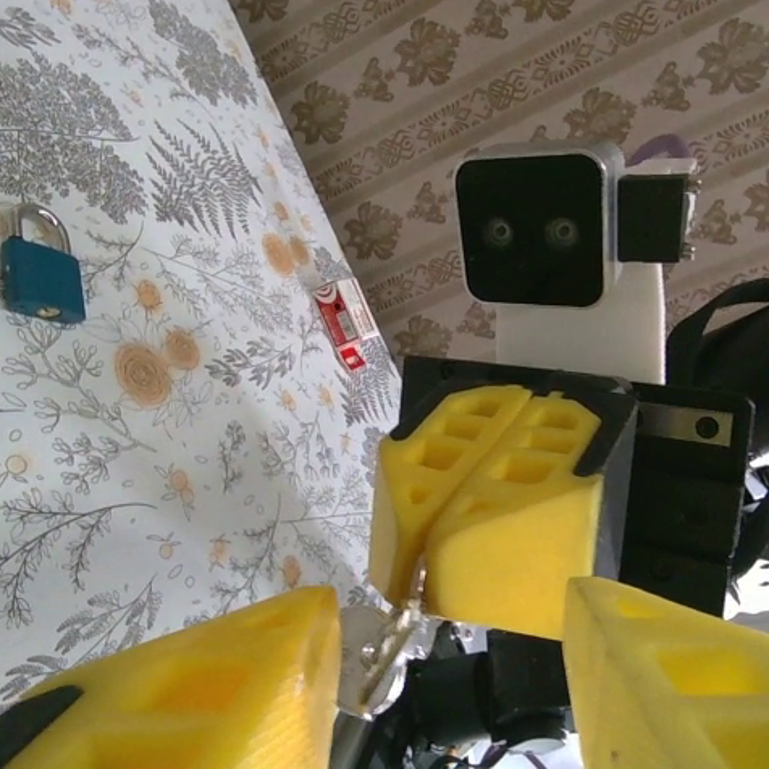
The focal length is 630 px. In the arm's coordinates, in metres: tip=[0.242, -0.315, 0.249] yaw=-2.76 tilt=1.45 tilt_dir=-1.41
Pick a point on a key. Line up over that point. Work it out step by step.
Key: at (386, 650)
Where the gripper would land: left of the image
Error right in the image: about 0.009 m
Error up in the image: about 0.003 m
Image right, in the arm's axes = (cos(yaw), sin(yaw)) = (cos(-2.76), sin(-2.76)) = (-0.928, -0.372)
Image up, in the arm's axes = (-sin(yaw), cos(yaw)) = (0.372, -0.928)
Move = error right * image right + error up * image up = 0.009 * (-0.928, -0.372) + 0.003 * (0.372, -0.928) = (-0.007, -0.006) m
Target = tip + move = (0.242, -0.315) + (-0.007, -0.006) = (0.235, -0.321) m
Length of the move = sqrt((-0.007)^2 + (-0.006)^2) = 0.009 m
Lined up already (within 0.02 m)? 0.009 < 0.02, so yes
